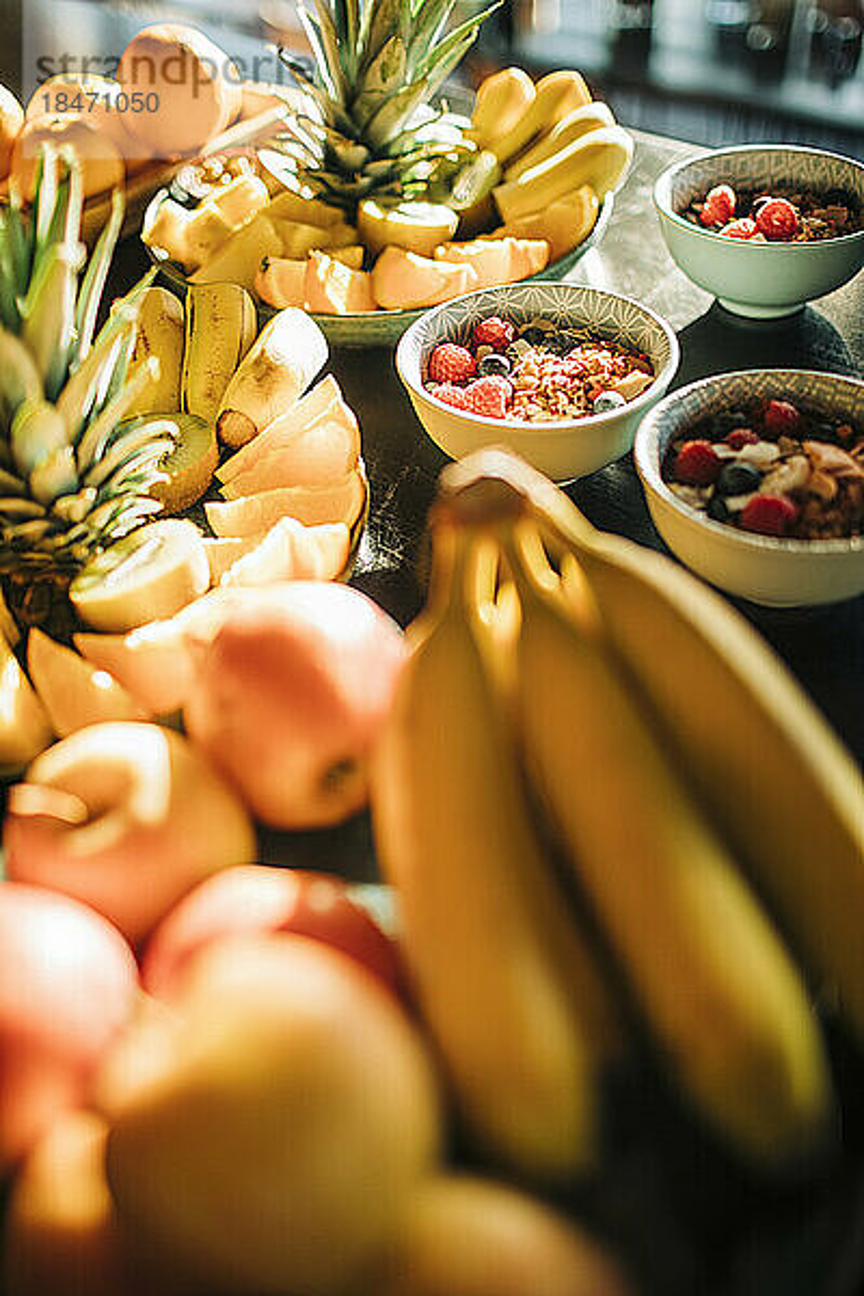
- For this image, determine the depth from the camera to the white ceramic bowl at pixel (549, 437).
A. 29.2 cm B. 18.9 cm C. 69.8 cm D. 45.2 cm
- C. 69.8 cm
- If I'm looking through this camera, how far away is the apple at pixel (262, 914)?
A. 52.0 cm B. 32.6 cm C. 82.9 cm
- A. 52.0 cm
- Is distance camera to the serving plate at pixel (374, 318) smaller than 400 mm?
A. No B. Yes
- A. No
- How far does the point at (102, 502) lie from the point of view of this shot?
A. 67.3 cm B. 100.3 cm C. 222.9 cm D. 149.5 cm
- A. 67.3 cm
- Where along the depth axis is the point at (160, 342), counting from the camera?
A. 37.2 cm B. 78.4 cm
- B. 78.4 cm
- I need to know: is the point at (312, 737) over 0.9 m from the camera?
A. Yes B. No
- B. No
